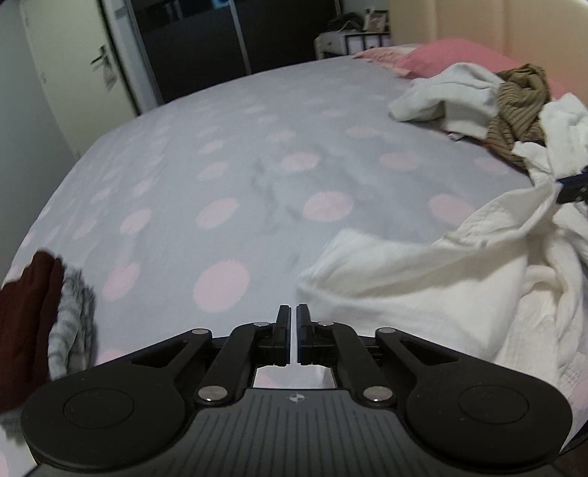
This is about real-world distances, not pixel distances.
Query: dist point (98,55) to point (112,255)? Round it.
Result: 87 in
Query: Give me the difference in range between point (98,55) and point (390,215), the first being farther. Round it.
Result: 43 in
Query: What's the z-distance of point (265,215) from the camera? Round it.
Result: 16 in
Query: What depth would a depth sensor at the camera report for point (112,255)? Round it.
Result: 16 in
